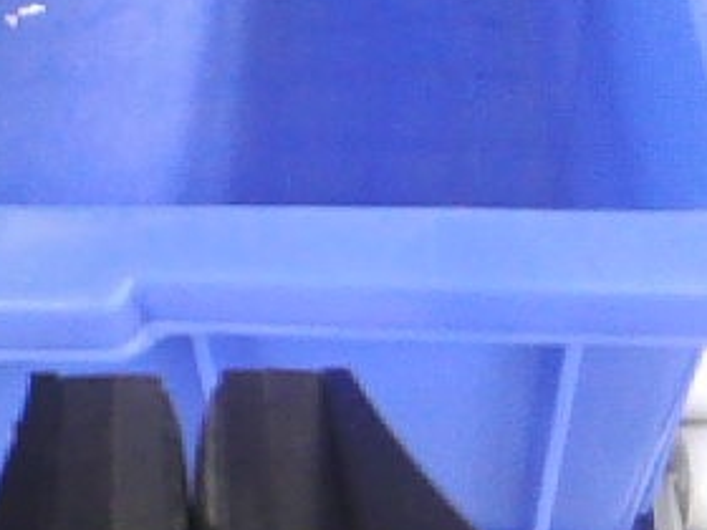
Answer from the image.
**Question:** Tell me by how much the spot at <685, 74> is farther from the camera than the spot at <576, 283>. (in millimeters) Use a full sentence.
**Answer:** How much farther the spot at <685, 74> is than the spot at <576, 283> from the camera: 38 millimeters.

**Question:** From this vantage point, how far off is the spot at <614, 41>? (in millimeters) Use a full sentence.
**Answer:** The distance between the lens and the spot at <614, 41> is 323 millimeters.

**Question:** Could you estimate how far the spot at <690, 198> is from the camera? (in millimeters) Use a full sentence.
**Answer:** The camera sees the spot at <690, 198> at a depth of 250 millimeters.

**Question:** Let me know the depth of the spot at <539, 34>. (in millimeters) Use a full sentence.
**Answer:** The spot at <539, 34> lies at roughly 479 millimeters from the camera.

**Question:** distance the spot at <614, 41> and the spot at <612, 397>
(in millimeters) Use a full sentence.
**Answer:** Measured point to point, the spot at <614, 41> and the spot at <612, 397> are 105 millimeters apart.

